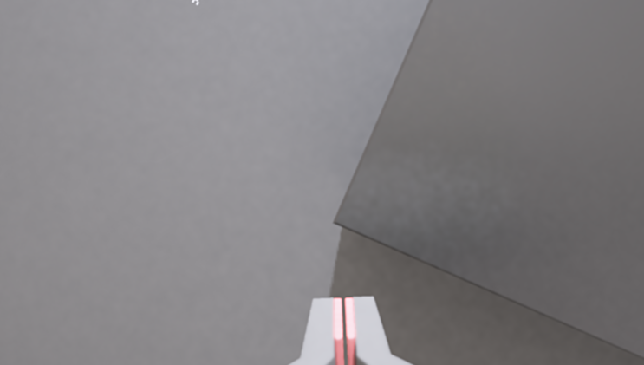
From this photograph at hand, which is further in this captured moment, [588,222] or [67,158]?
[67,158]

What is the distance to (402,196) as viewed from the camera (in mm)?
148

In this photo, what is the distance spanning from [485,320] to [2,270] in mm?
196

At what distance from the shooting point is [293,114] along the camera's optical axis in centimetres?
20.7

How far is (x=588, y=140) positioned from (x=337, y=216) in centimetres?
6.9

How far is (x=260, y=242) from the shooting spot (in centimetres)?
21.5

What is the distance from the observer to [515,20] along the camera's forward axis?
0.14 meters

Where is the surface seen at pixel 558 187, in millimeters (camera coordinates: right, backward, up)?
(62, -143, -1)

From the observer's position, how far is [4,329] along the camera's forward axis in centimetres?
23.4

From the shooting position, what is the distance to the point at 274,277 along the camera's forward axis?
21.7cm

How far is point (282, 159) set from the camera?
0.21 m

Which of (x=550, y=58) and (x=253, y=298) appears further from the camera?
(x=253, y=298)

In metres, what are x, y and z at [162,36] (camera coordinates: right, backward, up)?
(-0.060, -0.209, 0.055)

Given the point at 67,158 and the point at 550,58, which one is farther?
the point at 67,158

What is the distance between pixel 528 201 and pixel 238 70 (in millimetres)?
117

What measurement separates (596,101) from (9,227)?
220mm

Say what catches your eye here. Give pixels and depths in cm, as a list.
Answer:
- box (552, 156): 14.2 cm

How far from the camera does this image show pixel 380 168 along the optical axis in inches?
5.81
